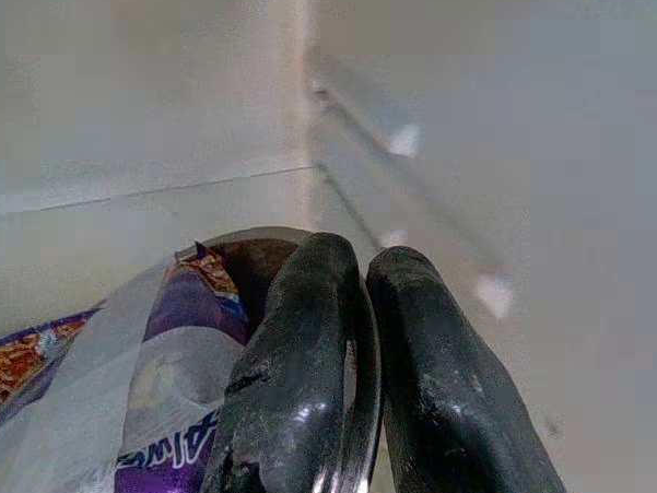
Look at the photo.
**Estimate, in the real 3D scene, the distance from pixel (317, 55) to pixel (306, 302).
a) 45.3 centimeters b) 27.3 centimeters**
b

**the depth at pixel (237, 157)?
a) 71.4 centimeters b) 35.9 centimeters**
b

**Estimate how far the purple packet @ (178, 336) lies from pixel (452, 352) in the physical scene.
a) 9.0 centimeters b) 16.6 centimeters**
a

**I want to know how far the purple packet @ (178, 336) is from the camera.
a) 7.0 centimeters b) 12.8 centimeters**
b

**i need the depth for pixel (126, 23)
a) 17.5 centimeters b) 10.8 centimeters c) 45.8 centimeters d) 28.3 centimeters**
d

**Looking at this photo, what's the depth of pixel (317, 55)?
a) 57.5 centimeters b) 8.3 centimeters c) 30.2 centimeters d) 15.8 centimeters**
c

**Is pixel (452, 352) more distant from the camera than 9 centimeters?
a) Yes b) No**
b

